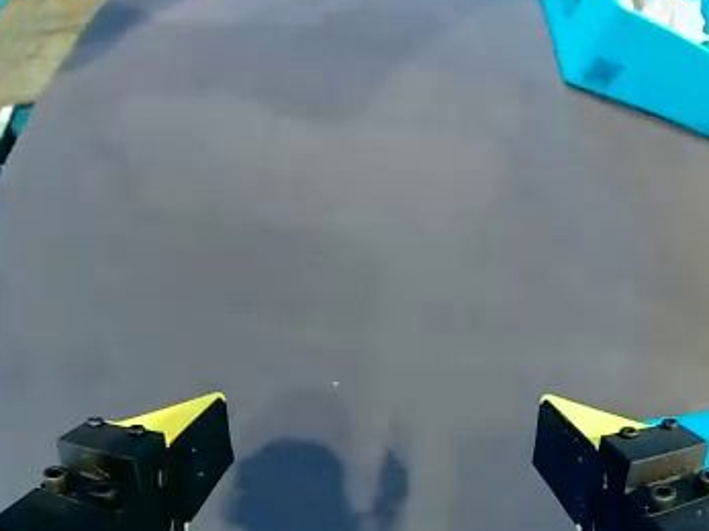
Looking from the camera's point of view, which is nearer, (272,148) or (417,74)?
(272,148)

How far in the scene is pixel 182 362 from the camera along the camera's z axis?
31.7 centimetres

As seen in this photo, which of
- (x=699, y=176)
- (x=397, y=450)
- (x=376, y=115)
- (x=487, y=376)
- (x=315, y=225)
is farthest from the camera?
(x=699, y=176)

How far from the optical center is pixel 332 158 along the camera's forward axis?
0.391 meters

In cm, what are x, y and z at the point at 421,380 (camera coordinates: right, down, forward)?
(5.2, 9.2, 33.0)

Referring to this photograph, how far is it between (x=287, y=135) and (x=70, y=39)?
70.63 inches

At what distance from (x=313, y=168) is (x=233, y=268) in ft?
0.384

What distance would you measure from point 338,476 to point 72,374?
235 mm

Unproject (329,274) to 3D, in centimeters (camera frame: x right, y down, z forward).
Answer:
(-2.0, 0.8, 35.3)

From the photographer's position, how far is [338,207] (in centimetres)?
37.4

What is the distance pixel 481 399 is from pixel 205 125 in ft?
1.172

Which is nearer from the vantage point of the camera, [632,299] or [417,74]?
[632,299]

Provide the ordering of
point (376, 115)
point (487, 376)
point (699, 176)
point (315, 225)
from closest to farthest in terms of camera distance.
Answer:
point (487, 376), point (315, 225), point (376, 115), point (699, 176)

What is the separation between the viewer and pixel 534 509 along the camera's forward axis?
0.974 feet

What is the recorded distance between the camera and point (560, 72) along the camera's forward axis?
47.2 centimetres

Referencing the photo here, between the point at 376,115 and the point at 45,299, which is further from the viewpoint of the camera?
the point at 376,115

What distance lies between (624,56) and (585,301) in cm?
30.5

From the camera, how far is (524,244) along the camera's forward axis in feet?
1.244

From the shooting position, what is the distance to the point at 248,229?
36.0cm

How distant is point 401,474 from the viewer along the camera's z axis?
11.92 inches

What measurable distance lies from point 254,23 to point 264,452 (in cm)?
45.9

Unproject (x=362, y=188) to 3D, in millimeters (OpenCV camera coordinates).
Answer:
(7, -69, 382)

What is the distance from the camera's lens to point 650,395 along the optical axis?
33.8 cm
